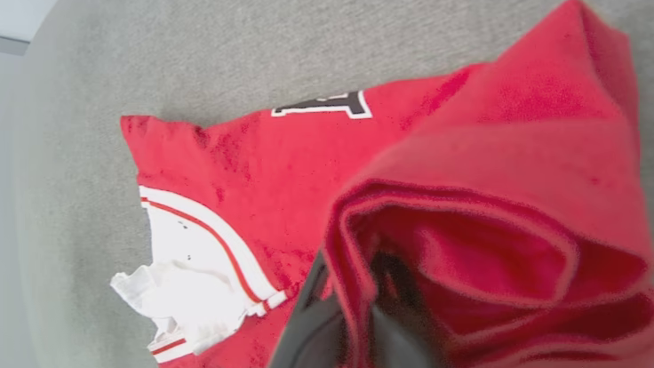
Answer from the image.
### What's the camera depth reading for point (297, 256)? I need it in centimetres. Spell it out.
Twenty-four centimetres.

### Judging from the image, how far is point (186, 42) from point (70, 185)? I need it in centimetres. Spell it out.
Twenty-six centimetres.

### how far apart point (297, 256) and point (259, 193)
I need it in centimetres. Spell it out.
Four centimetres.

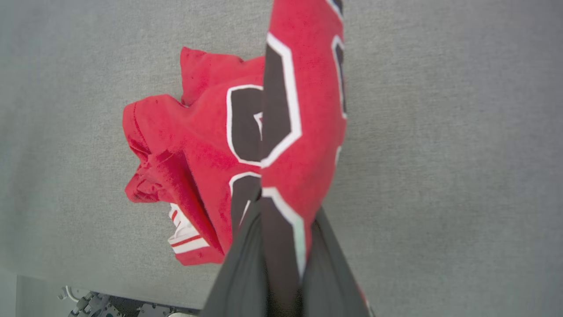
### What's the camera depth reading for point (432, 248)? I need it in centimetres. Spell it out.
Seventeen centimetres.

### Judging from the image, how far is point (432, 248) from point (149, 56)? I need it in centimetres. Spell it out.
Thirty-three centimetres.

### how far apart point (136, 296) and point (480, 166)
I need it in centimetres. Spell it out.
Thirty-six centimetres.

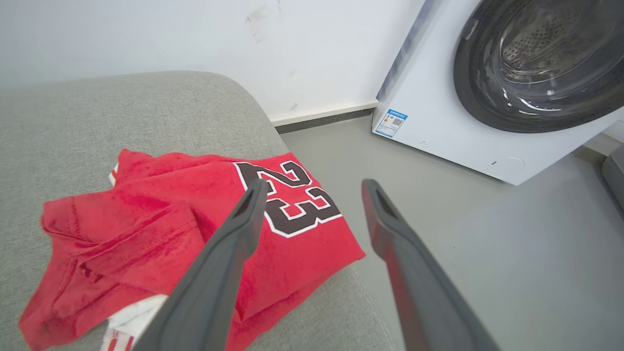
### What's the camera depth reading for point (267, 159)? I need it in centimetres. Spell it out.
Twenty-seven centimetres.

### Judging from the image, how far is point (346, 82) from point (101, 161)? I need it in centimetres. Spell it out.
Seventy centimetres.

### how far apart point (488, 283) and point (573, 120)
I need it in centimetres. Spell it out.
Fifty-five centimetres.

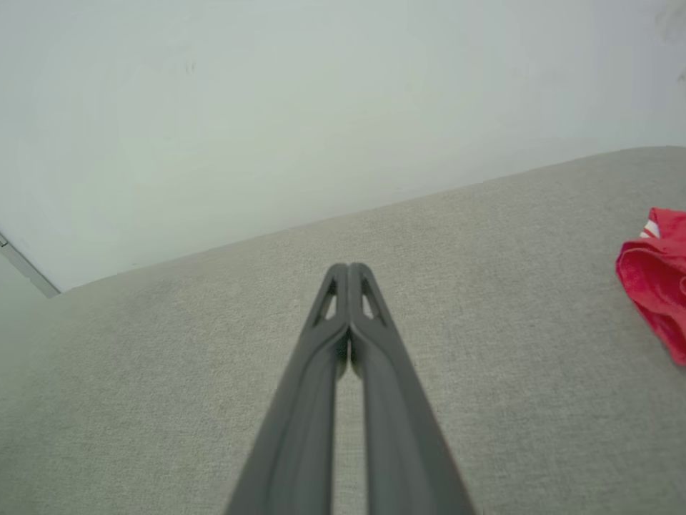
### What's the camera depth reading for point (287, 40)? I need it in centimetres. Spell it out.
Fifty-three centimetres.

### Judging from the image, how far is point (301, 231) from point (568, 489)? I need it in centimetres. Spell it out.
Forty-one centimetres.

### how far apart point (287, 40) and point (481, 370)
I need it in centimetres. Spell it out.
Fifty-four centimetres.

